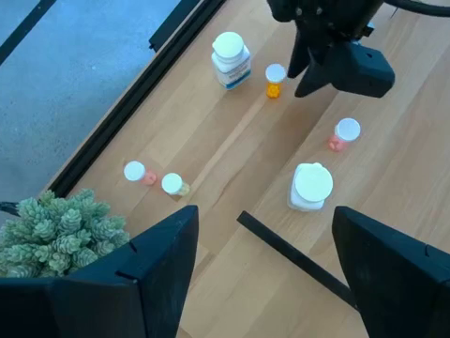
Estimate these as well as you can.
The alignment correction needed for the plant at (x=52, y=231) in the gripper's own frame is 8.4 inches left and 4.6 inches down.
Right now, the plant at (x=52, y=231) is 12.1 inches from the gripper tips.
